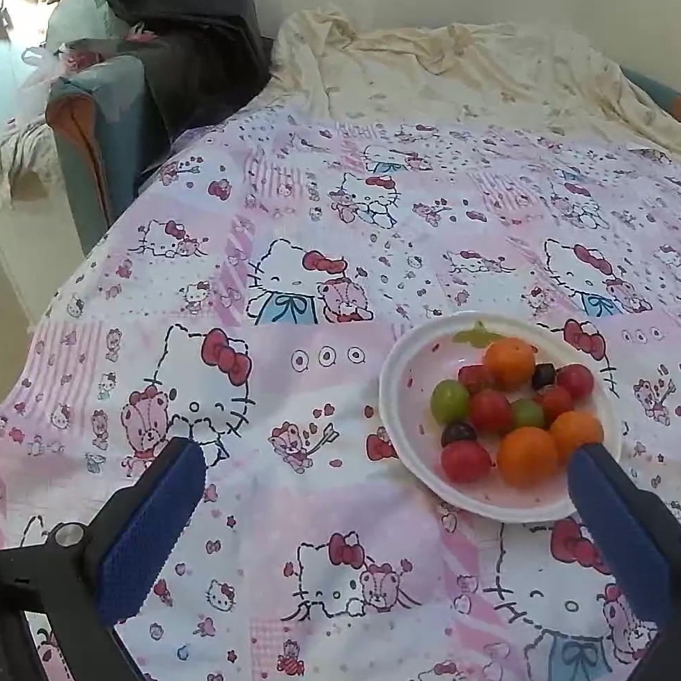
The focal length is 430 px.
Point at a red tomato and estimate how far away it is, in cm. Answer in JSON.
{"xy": [488, 412], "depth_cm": 30.0}
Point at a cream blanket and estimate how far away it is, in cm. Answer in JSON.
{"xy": [515, 76], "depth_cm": 120.6}
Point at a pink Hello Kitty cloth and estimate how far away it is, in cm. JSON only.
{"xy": [237, 315], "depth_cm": 34.8}
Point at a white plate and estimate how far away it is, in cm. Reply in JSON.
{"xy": [426, 355], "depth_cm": 35.8}
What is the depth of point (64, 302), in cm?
30.3
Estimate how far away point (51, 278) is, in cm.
69.0
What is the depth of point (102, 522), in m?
0.067
